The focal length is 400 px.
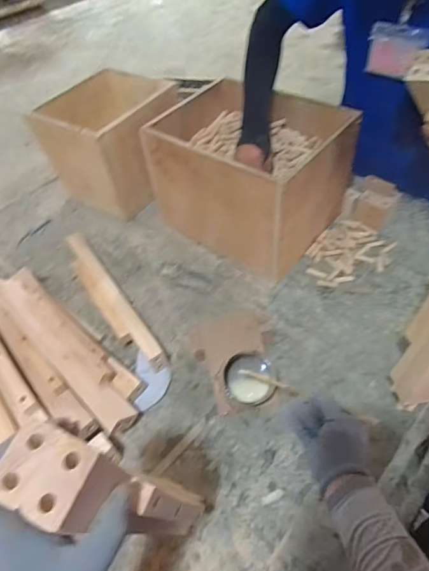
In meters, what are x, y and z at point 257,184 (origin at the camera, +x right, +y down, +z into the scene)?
(0.069, -0.163, 0.641)

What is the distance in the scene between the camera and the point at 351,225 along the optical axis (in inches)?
34.68

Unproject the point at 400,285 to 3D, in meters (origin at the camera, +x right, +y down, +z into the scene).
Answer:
(0.355, -0.001, 0.762)

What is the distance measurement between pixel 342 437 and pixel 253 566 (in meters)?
0.209

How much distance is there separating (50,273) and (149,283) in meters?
0.228

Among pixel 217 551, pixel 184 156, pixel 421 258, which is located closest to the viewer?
pixel 217 551

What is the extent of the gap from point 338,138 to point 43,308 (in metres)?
0.603

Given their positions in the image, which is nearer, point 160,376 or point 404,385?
point 404,385

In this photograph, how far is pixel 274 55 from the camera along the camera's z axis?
794 mm

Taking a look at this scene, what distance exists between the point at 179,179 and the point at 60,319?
13.70 inches

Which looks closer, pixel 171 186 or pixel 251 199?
pixel 251 199

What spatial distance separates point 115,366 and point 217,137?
1.752ft

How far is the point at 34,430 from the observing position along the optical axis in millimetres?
251

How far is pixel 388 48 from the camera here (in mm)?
738

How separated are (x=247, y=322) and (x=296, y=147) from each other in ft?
1.265

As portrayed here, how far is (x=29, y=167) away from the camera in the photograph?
2.152 meters

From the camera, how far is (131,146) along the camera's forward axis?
2.794ft

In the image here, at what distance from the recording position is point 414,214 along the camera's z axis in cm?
89.9

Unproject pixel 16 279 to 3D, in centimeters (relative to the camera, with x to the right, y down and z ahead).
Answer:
(-40.1, -1.2, 80.5)

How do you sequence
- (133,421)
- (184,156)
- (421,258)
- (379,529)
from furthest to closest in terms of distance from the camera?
(421,258) > (184,156) > (133,421) > (379,529)

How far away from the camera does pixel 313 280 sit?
78.8 cm

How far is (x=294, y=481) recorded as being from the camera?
56.6 cm

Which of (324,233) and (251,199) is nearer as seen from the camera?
(251,199)
